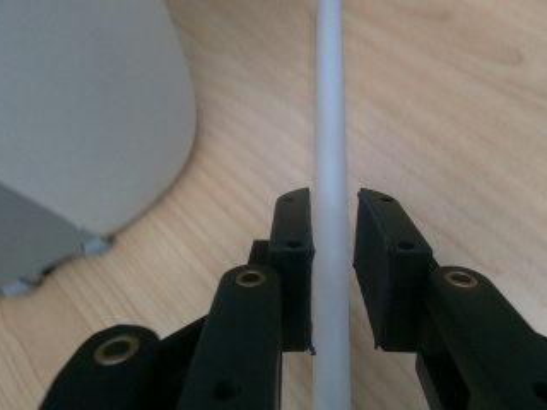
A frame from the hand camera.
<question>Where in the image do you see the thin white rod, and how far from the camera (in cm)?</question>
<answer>(329,110), 15.4cm</answer>
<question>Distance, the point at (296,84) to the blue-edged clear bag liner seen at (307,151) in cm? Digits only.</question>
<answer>not found</answer>
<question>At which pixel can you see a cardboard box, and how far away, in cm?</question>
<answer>not in this picture</answer>
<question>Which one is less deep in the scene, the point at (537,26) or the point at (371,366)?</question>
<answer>point at (371,366)</answer>
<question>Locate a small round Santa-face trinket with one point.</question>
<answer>no small round Santa-face trinket in view</answer>
